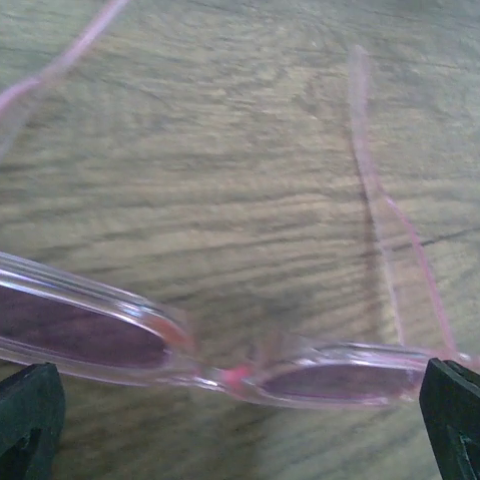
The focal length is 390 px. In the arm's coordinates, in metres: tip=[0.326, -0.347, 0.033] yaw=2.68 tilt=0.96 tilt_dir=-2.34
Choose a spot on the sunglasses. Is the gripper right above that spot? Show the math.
Sunglasses: pixel (346, 382)
Where the gripper would land: (209, 394)
Error right in the image ≈ 0.049 m
Error up in the image ≈ 0.005 m
Image right, in the arm's axes = (cos(yaw), sin(yaw)) = (cos(2.68), sin(2.68)) = (-0.895, 0.445)
Image up, in the arm's axes = (-sin(yaw), cos(yaw)) = (-0.445, -0.895)
Move = error right · image right + error up · image up = 0.049 · (-0.895, 0.445) + 0.005 · (-0.445, -0.895) = (-0.046, 0.017) m
Target = tip + move = (0.326, -0.347) + (-0.046, 0.017) = (0.280, -0.330) m
Distance to move = √((-0.046)² + 0.017²) = 0.049 m
Lined up (within 0.02 m)? 0.049 ≥ 0.02, so no
